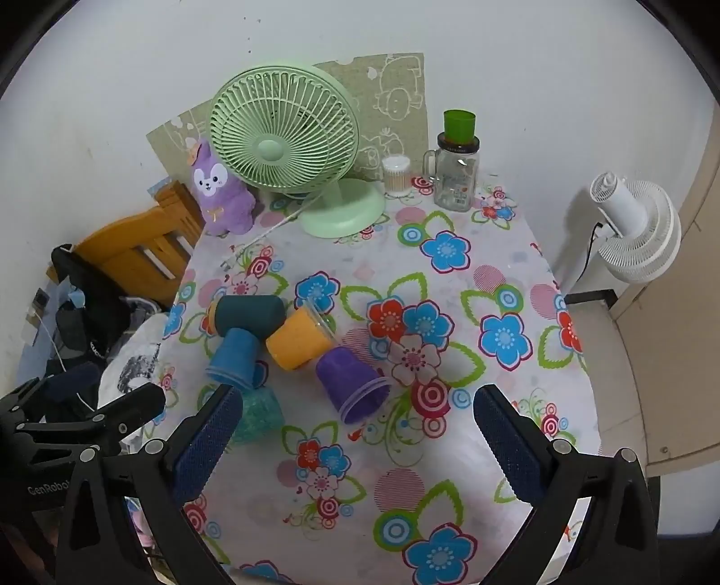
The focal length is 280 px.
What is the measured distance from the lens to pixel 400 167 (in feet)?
1.550

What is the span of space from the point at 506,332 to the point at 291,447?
12.86 inches

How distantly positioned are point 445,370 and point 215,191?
0.528m

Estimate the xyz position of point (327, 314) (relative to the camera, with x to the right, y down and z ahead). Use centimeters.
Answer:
(-4.5, 1.0, 41.1)

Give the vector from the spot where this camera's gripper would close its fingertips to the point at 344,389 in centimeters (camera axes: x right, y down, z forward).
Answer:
(-1.6, 4.8, 15.2)

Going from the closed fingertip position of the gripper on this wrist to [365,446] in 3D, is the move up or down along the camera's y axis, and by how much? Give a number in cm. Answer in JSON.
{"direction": "down", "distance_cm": 13.1}

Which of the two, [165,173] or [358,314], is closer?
[358,314]

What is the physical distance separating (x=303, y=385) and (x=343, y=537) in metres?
0.210

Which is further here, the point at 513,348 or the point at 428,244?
the point at 428,244

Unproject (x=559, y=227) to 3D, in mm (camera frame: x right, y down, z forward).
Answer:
(621, -250, 664)

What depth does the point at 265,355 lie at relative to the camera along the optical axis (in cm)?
39.3

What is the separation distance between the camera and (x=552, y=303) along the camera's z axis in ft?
1.158

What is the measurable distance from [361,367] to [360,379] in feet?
0.068

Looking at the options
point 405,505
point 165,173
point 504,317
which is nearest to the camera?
point 405,505

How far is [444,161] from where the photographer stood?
40.6 cm

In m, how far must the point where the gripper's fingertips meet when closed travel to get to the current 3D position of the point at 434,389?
0.229

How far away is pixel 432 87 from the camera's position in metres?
0.390

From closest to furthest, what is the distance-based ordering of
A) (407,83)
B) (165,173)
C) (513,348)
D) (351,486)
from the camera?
(351,486), (513,348), (407,83), (165,173)

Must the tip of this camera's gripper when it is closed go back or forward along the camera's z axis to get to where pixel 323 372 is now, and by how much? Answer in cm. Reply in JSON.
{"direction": "forward", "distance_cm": 18.3}

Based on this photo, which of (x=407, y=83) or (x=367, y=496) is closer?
(x=367, y=496)

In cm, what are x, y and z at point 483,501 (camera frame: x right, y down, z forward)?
(14.6, 22.6, 24.1)

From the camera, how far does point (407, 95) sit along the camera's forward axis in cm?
40.8

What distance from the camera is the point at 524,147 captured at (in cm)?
47.4

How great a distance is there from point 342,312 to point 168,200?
1.681 feet

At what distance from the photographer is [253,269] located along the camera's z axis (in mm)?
493

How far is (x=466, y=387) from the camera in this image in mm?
320

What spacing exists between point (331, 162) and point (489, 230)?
0.988 feet
